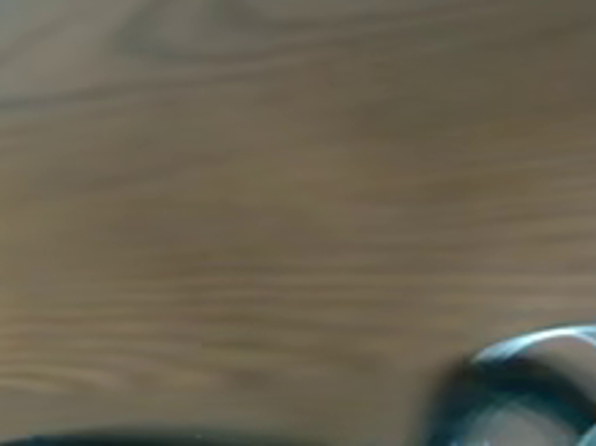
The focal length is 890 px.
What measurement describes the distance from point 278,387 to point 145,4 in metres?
0.292

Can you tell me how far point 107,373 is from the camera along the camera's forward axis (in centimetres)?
60.7

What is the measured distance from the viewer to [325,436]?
52.4 cm

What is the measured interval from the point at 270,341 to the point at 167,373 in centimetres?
8.2

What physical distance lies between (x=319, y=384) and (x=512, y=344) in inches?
4.56

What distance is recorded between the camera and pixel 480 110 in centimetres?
50.5

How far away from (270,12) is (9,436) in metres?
0.364

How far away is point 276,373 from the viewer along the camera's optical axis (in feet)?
1.785

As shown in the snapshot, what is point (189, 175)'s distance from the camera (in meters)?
0.596

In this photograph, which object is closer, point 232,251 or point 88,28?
point 232,251

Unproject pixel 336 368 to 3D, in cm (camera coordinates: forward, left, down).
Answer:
(52.6, -2.1, 8.6)

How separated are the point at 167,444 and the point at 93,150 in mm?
219

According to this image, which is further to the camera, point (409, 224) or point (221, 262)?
point (221, 262)

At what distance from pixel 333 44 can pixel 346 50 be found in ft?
0.034

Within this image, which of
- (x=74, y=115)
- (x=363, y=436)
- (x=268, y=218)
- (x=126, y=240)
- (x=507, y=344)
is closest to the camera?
(x=507, y=344)

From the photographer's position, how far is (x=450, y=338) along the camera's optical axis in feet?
1.628

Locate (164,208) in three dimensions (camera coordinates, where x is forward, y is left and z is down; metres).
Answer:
(0.601, 0.092, -0.010)

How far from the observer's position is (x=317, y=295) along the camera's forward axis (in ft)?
1.764

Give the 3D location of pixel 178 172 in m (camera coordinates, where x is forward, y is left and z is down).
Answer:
(0.600, 0.083, -0.034)

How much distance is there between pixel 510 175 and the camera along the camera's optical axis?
49.2 cm

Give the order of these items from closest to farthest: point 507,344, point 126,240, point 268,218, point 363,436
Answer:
point 507,344 → point 363,436 → point 268,218 → point 126,240

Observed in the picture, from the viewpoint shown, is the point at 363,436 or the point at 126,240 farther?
the point at 126,240

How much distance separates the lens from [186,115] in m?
0.602
